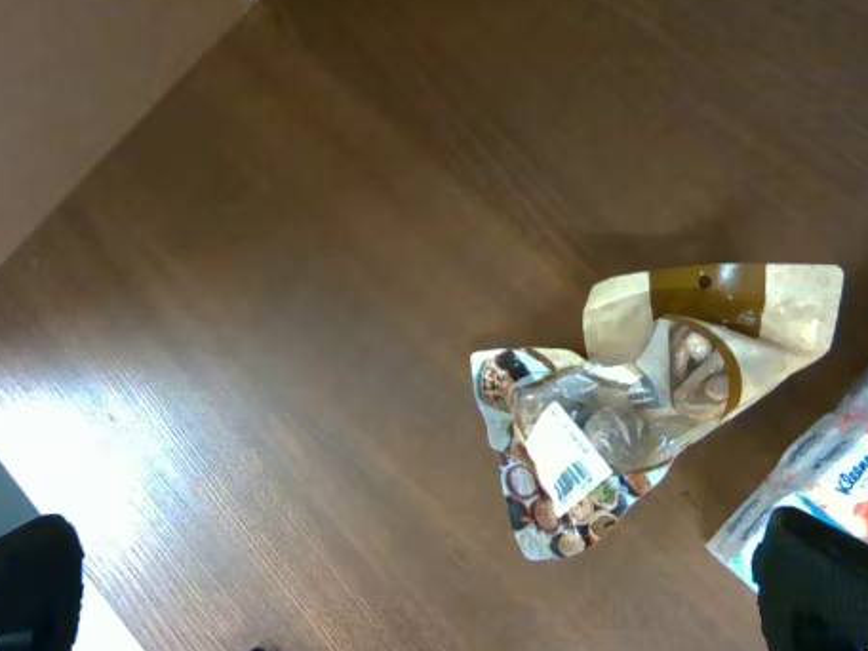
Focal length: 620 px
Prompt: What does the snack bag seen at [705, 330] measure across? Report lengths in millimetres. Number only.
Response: 105

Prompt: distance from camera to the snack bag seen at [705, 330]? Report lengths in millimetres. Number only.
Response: 349

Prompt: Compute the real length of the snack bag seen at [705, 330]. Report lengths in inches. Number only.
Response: 8.1

